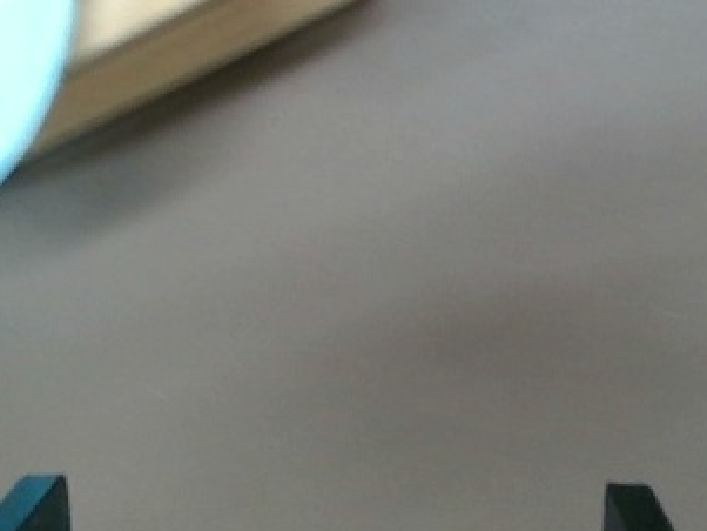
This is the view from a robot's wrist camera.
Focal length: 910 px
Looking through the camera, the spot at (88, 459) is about 532 mm away.
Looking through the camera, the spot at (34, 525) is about 142 mm away.
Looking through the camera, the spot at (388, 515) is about 496 mm away.
